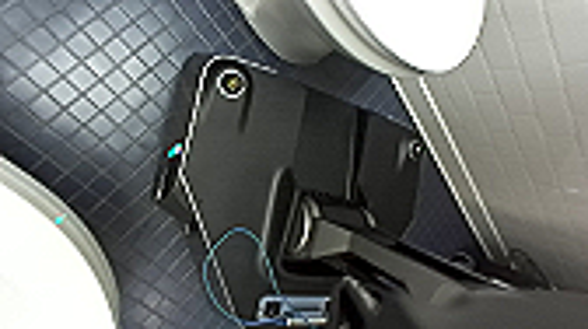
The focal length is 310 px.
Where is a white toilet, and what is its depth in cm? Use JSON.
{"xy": [407, 36], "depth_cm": 55.2}
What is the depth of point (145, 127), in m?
0.80
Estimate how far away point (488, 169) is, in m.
1.19
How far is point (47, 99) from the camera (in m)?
0.69
